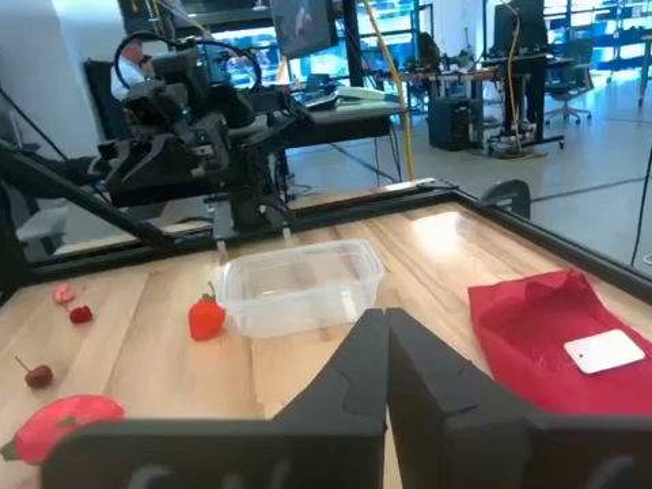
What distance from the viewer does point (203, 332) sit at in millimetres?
475

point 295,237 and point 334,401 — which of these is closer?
point 334,401

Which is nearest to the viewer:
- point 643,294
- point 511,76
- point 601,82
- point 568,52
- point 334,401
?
point 334,401

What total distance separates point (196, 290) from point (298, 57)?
2.597 ft

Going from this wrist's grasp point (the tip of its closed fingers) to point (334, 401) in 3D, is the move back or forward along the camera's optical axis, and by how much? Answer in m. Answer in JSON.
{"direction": "back", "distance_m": 0.047}

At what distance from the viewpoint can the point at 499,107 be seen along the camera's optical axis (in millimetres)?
4819

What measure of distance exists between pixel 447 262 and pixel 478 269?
43 millimetres

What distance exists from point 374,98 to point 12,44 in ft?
17.027

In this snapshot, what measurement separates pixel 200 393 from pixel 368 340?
1.148ft

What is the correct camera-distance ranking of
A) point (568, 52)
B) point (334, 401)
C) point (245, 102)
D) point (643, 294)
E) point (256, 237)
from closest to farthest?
point (334, 401) < point (643, 294) < point (245, 102) < point (256, 237) < point (568, 52)

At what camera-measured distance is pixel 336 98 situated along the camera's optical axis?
1120mm

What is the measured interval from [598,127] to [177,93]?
17.843 ft

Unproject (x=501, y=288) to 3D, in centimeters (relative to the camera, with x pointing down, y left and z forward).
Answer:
(4.4, -17.5, 42.9)

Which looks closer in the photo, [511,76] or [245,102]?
[245,102]

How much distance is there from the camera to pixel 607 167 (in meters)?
3.619

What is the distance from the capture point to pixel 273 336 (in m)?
0.464

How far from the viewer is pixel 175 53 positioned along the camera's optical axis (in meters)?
0.580

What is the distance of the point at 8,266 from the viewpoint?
67.4cm

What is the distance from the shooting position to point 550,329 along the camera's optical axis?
0.370 m

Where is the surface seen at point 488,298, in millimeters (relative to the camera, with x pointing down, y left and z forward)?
(54, -163, 432)

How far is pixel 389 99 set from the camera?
42.99 inches

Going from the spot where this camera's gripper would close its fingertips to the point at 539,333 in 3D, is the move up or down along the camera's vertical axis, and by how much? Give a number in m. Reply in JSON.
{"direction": "down", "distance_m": 0.056}

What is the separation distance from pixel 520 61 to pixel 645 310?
4.424 meters

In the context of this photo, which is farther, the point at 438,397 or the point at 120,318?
the point at 120,318

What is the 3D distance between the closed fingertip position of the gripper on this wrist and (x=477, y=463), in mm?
59

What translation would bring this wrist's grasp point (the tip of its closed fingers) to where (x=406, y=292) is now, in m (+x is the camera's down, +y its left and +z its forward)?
(0.037, -0.080, 0.403)

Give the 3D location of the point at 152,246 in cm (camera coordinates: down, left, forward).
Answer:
(0.4, 28.1, 72.6)
